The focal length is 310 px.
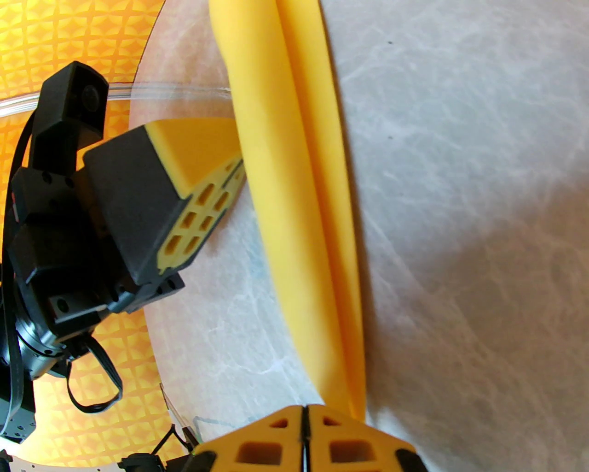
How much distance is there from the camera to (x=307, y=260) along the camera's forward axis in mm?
94

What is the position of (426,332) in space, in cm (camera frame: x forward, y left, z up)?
(7.6, -3.4, -2.1)

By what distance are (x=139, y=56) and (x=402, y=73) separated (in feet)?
2.236

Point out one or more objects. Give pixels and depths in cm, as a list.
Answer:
- paper plane [299,183]: 9.3 cm

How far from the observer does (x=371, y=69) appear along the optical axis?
77 millimetres

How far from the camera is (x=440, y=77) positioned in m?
0.060

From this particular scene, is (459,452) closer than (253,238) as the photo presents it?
Yes

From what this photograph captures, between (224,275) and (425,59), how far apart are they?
153 mm

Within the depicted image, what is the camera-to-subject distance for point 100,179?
97mm

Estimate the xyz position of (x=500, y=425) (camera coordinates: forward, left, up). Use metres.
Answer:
(0.057, -0.053, -0.045)

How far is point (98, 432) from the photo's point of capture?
514mm

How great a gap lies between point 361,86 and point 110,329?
2.288ft

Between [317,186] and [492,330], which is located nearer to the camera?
[492,330]

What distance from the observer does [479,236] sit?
0.061m

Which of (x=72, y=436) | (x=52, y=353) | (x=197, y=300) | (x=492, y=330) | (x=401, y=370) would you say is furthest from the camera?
(x=72, y=436)

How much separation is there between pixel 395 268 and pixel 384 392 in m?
0.042

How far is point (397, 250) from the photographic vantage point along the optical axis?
0.081 meters

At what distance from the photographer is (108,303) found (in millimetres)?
105
